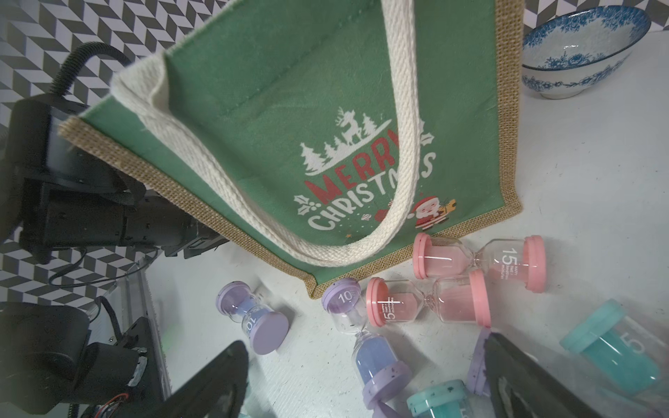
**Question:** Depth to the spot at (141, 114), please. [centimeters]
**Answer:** approx. 10.6 cm

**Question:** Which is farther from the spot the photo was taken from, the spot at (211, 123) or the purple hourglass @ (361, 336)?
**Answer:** the purple hourglass @ (361, 336)

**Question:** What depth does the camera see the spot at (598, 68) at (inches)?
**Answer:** approx. 10.2 in

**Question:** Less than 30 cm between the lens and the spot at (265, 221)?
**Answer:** yes

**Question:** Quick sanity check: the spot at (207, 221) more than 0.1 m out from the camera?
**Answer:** yes

